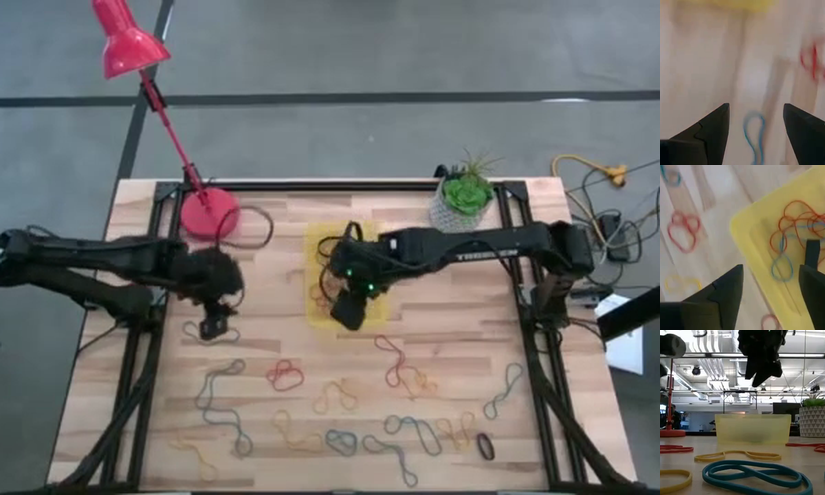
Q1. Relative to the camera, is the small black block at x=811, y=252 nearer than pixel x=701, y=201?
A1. Yes

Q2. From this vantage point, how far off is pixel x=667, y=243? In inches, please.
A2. 12.4in

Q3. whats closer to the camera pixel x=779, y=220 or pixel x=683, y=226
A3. Pixel x=779, y=220

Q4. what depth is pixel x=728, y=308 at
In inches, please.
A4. 2.8in

